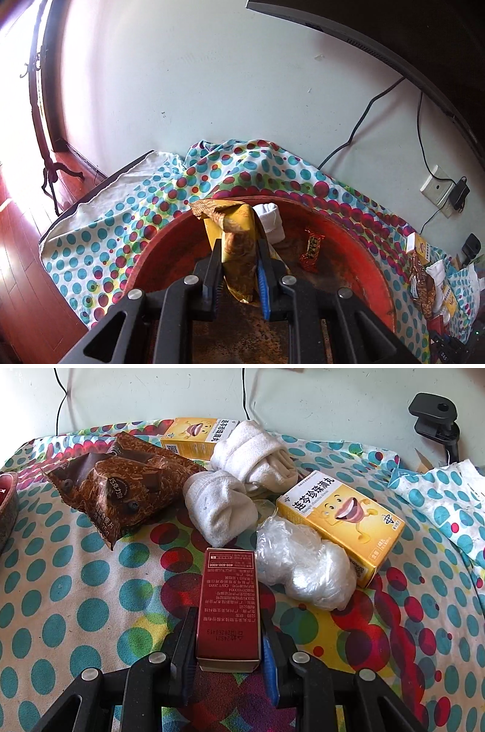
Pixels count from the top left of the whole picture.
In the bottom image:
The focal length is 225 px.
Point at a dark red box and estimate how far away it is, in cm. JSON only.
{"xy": [228, 603], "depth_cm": 10.5}
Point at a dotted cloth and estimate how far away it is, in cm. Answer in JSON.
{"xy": [63, 587], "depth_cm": 13.7}
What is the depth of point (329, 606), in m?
0.117
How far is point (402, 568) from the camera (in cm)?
15.3
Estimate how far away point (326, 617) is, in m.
0.129
